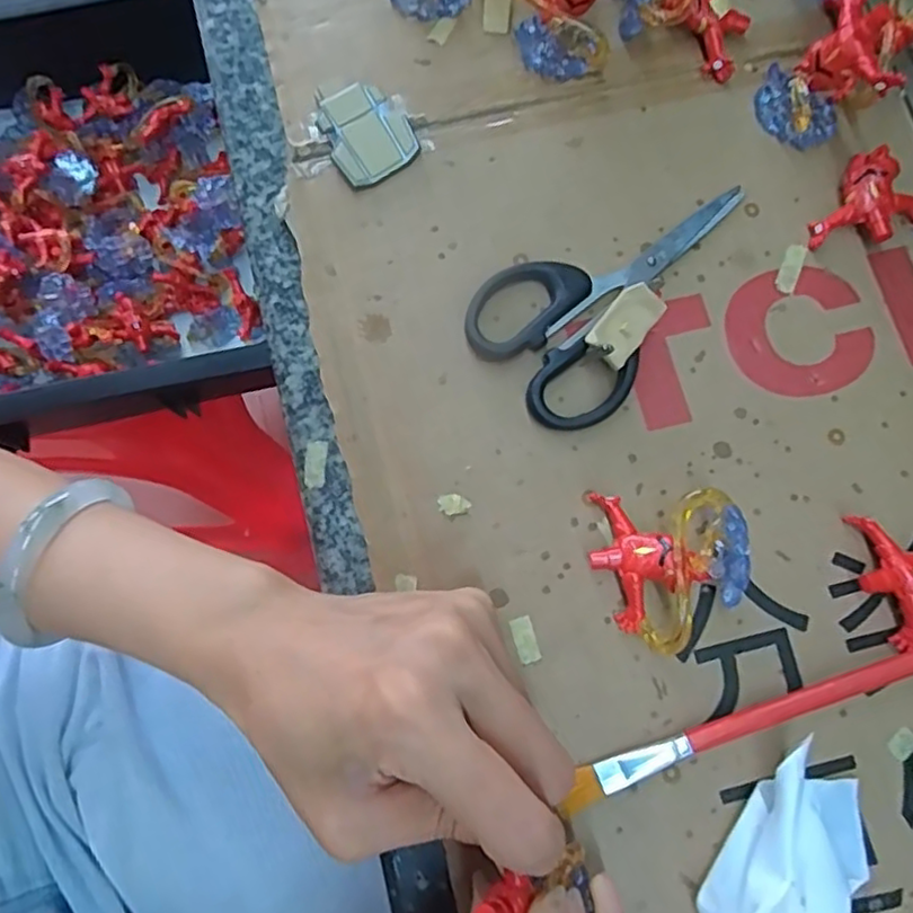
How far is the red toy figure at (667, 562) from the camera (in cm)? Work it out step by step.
Edge pixels: (683, 497), (682, 651)
Actual span across the line of sight ≈ 5.3 cm
Apparent span = √((683 − 682)² + (651 − 497)²) = 154 px
Focal length ≈ 700 px
Depth = focal length × actual span ÷ apparent span = 700 × 5.3 ÷ 154 = 24.1 cm
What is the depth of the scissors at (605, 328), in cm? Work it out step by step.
Edge pixels: (474, 295), (741, 200)
Actual span across the line of sight ≈ 11.0 cm
Apparent span = √((741 − 474)² + (295 − 200)²) = 283 px
Depth = focal length × actual span ÷ apparent span = 700 × 11.0 ÷ 283 = 27.2 cm
